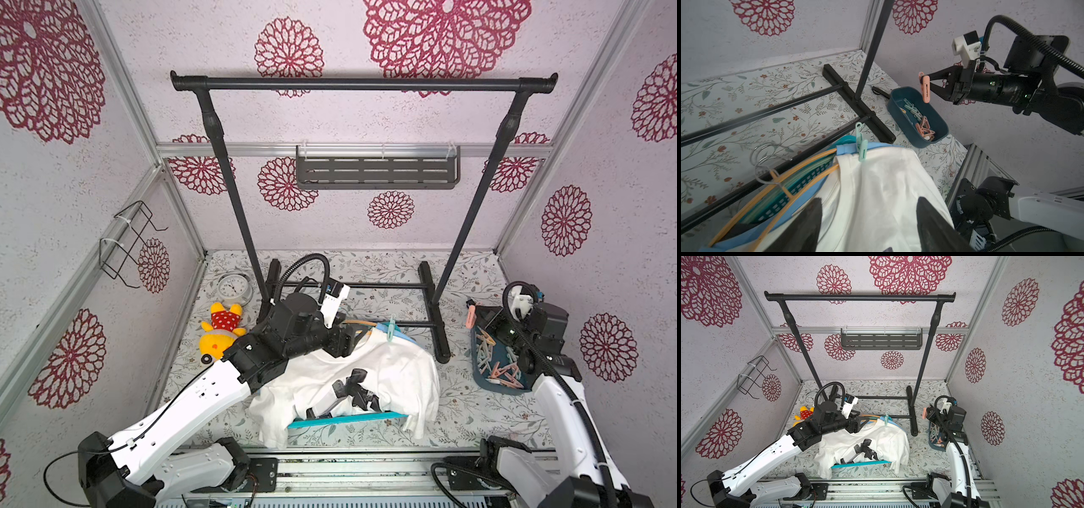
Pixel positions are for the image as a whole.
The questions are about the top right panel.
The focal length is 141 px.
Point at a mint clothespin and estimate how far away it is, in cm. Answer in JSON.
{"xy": [861, 144], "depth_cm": 25.4}
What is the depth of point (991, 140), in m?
0.59
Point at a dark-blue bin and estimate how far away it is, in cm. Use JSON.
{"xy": [893, 106], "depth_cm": 53.1}
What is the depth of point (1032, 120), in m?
0.48
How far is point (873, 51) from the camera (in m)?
0.37
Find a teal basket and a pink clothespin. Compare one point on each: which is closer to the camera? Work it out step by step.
Teal basket: at (794, 191), depth ≈ 22.9 cm
Pink clothespin: at (925, 89), depth ≈ 32.9 cm
Comparison: 22.9 < 32.9
Closer to the camera: teal basket
